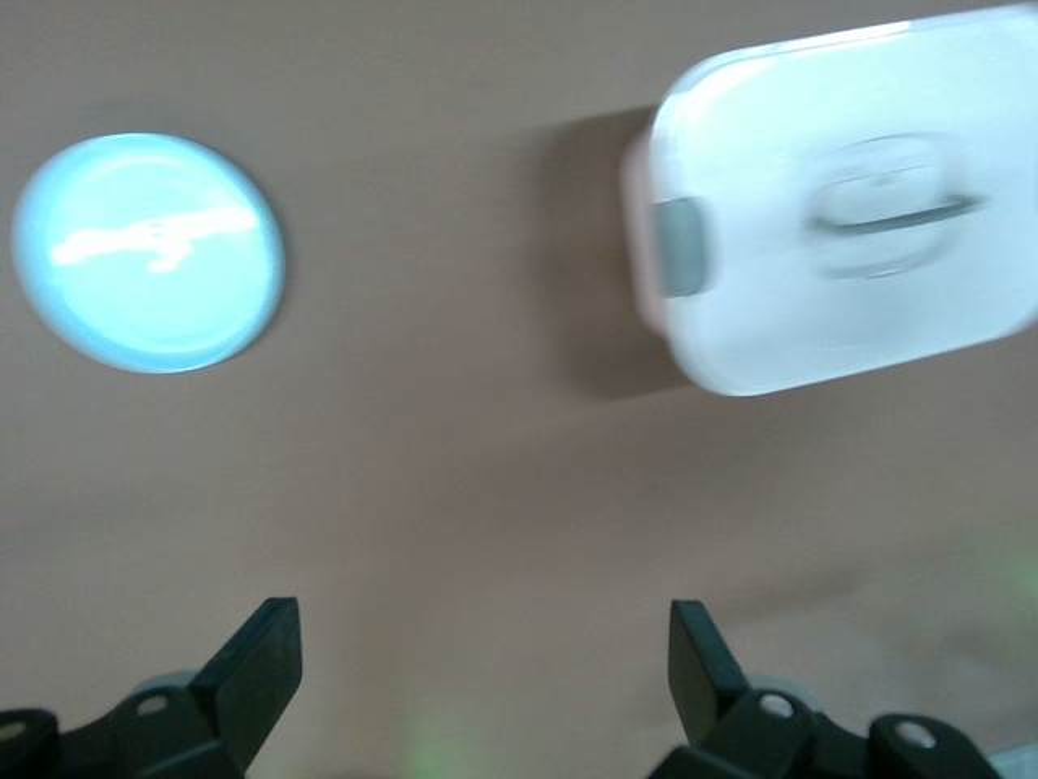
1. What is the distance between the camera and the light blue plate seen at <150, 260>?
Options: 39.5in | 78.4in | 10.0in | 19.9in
19.9in
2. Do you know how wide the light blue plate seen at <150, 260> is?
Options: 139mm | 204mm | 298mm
204mm
